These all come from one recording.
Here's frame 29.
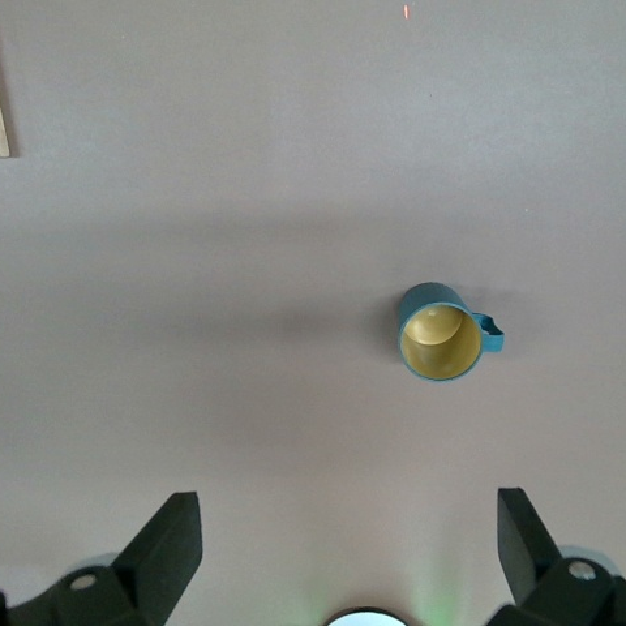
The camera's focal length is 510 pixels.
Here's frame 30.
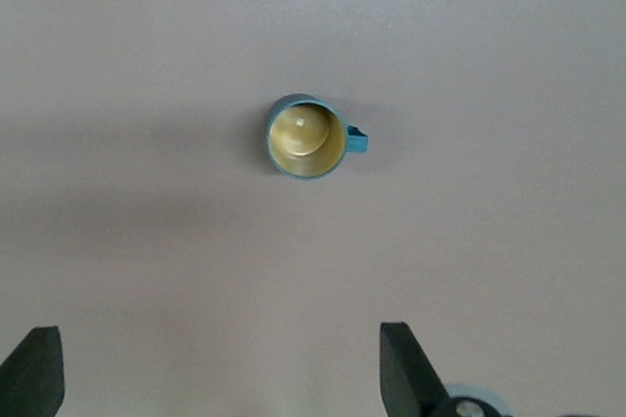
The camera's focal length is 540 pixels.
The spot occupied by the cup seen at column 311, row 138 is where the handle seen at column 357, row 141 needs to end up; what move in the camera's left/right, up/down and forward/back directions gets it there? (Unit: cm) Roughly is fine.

left: 4 cm, up: 0 cm, forward: 7 cm

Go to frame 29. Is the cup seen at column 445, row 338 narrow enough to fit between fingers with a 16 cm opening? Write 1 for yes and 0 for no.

1

